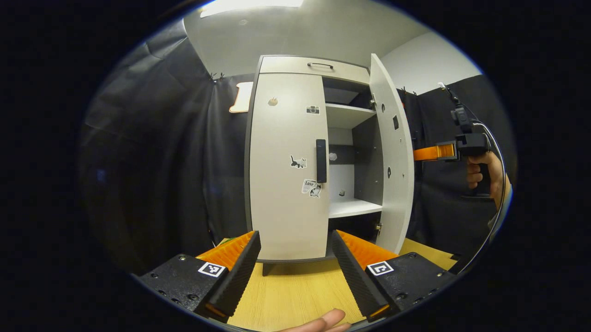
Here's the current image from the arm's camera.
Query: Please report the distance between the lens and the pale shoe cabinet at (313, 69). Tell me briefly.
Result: In camera coordinates, the pale shoe cabinet at (313, 69) has a depth of 46.9 centimetres.
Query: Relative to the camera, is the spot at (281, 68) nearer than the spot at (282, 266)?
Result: yep
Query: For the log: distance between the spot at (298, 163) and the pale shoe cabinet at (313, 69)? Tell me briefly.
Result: Going straight from the spot at (298, 163) to the pale shoe cabinet at (313, 69) covers 44.3 centimetres.
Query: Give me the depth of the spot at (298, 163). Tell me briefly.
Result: Measured from the camera, the spot at (298, 163) is 43.4 centimetres away.
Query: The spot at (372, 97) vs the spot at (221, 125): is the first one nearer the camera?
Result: yep
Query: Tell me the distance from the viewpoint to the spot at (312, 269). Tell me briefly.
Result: The camera is separated from the spot at (312, 269) by 49.5 centimetres.
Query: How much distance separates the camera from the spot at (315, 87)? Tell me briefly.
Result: Relative to the camera, the spot at (315, 87) sits at a depth of 45.8 centimetres.
